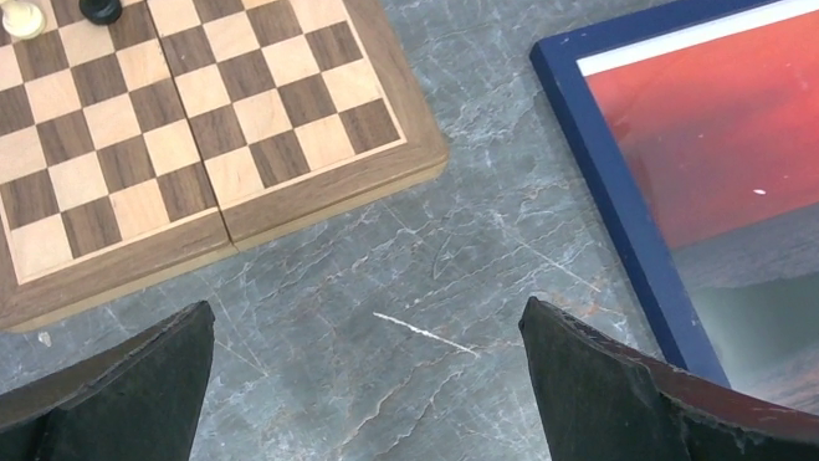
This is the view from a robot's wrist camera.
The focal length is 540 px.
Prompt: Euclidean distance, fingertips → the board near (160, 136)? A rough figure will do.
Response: Around 24 cm.

